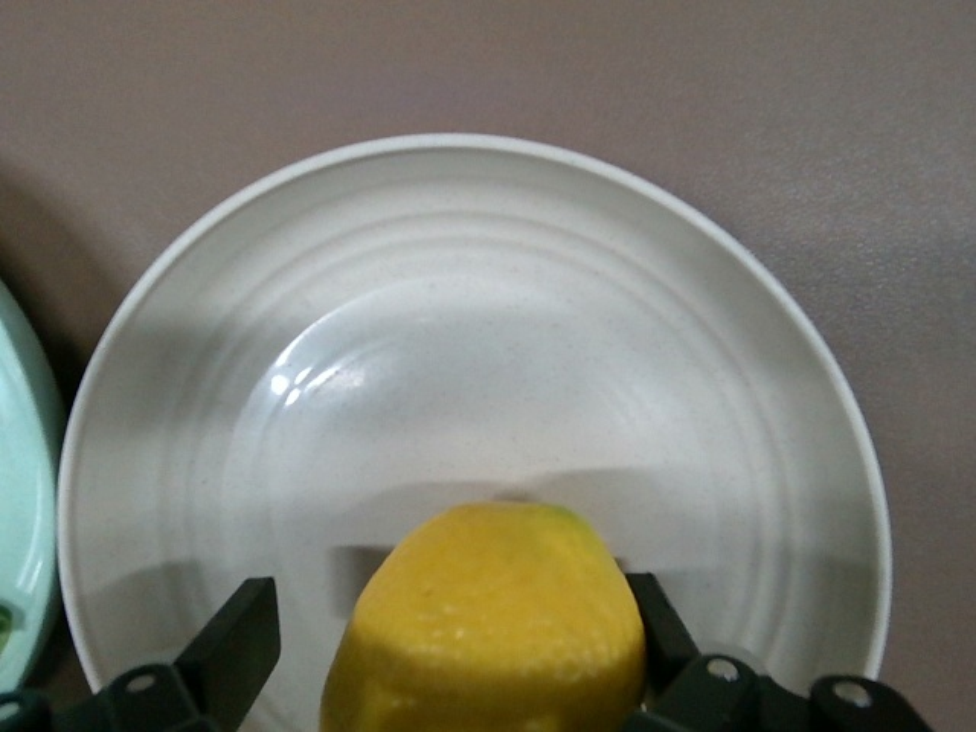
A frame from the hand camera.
What movement along the gripper's own three axes takes its tips to the mint green plate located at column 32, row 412? Answer in millimeters.
=> 103 mm left, 51 mm up, 13 mm back
What distance is the lemon from the robot's fingertips? Answer in millimeters.
=> About 60 mm
